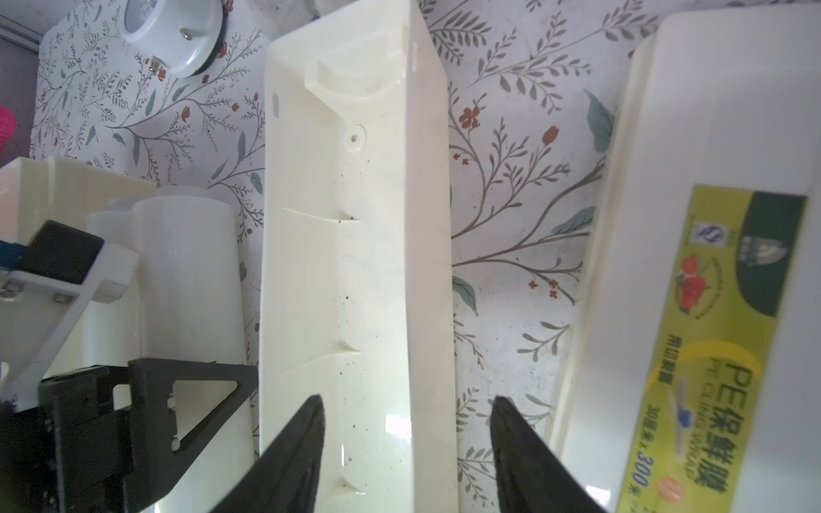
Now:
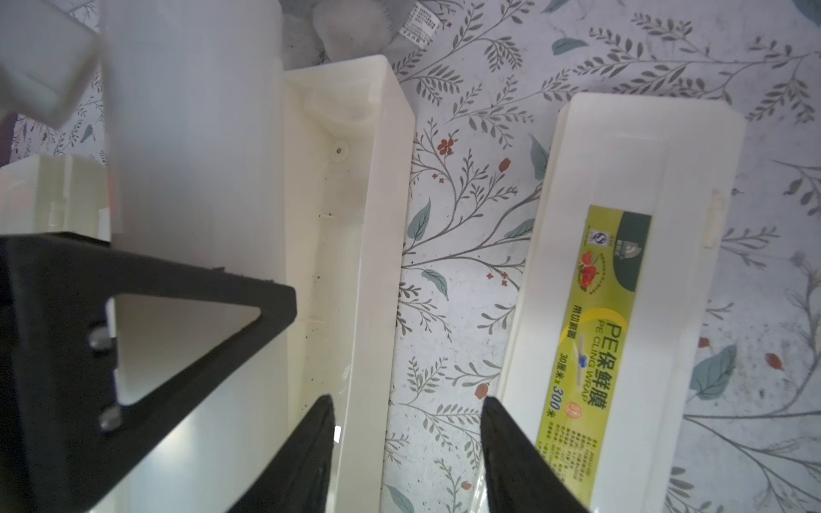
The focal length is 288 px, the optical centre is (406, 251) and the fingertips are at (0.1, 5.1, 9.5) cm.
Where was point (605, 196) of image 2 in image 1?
[721, 170]
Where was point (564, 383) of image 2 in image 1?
[655, 449]
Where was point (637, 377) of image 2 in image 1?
[784, 451]
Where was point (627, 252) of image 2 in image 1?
[762, 255]
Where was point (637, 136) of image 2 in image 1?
[778, 70]
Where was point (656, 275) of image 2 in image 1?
[810, 292]
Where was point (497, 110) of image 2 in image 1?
[538, 62]
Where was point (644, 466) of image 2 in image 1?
out of view
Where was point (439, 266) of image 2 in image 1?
[464, 271]
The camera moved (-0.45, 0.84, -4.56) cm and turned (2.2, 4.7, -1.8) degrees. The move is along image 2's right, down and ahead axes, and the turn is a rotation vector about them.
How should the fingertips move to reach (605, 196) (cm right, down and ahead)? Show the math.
Same point in image 1: (721, 170)
Lens distortion: small
Corrected for the turn = (721, 170) rotated by (-2.2, -4.7, 1.8) degrees = (673, 196)
Disparity in x = 673 - 605 = 68 px
Pixels from centre = 673 - 406 = 267 px
Depth = (focal length * move right - pixels from centre * move ahead) / disparity = (288 * (-0.45) - 267 * (-4.56)) / 68 = (-129.6 - (-1217.52)) / 68 = 1087.92 / 68 = 16.0 cm
Right of the camera ≈ 11.1 cm
Down from the camera ≈ -2.8 cm
Offset = (right, down, depth) - fingertips = (11.1, -2.8, 16.0) - (0.1, 5.1, 9.5) = (11.0, -7.9, 6.5) cm
Between the fingers? no
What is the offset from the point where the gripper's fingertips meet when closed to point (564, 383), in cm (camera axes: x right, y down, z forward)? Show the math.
Same point in image 1: (655, 449)
Lens distortion: small
Corrected for the turn = (655, 449) rotated by (-2.2, -4.7, 1.8) degrees = (616, 460)
Disparity in y = 460 - 383 = 77 px
Pixels from centre = 460 - 251 = 209 px
Depth = (focal length * move down - pixels from centre * move ahead) / disparity = (288 * 0.84 - 209 * (-4.56)) / 77 = (241.92 - (-953.04)) / 77 = 1194.96 / 77 = 15.5 cm
Right of the camera ≈ 8.5 cm
Down from the camera ≈ 6.7 cm
Offset = (right, down, depth) - fingertips = (8.5, 6.7, 15.5) - (0.1, 5.1, 9.5) = (8.4, 1.6, 6.0) cm
Between the fingers? no
